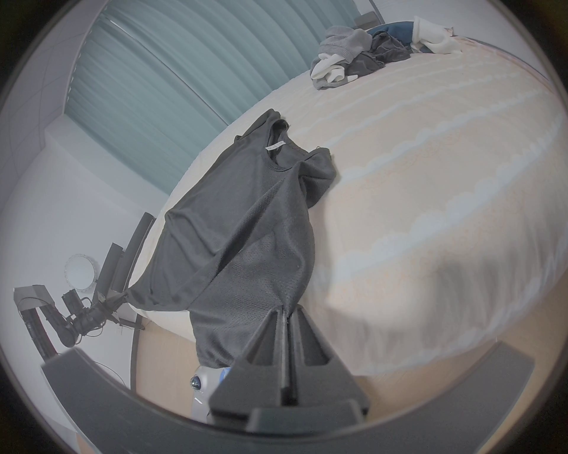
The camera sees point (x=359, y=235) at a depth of 10 centimeters.
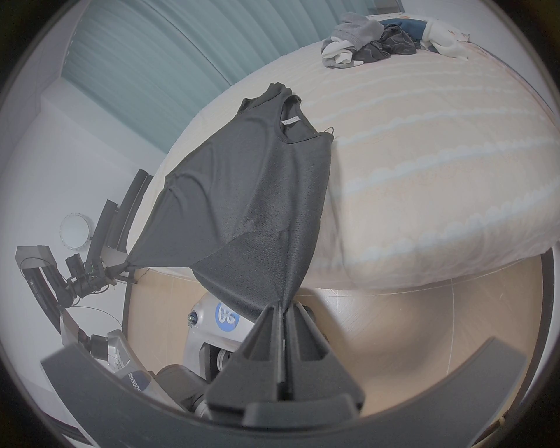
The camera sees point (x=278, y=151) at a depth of 20 centimeters.
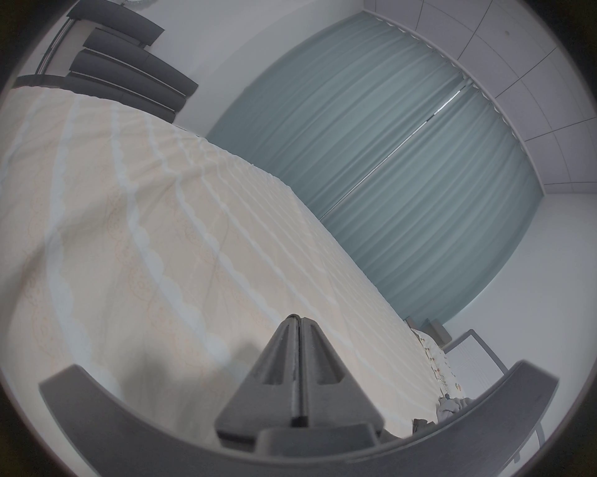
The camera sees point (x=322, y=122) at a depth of 122 centimeters.
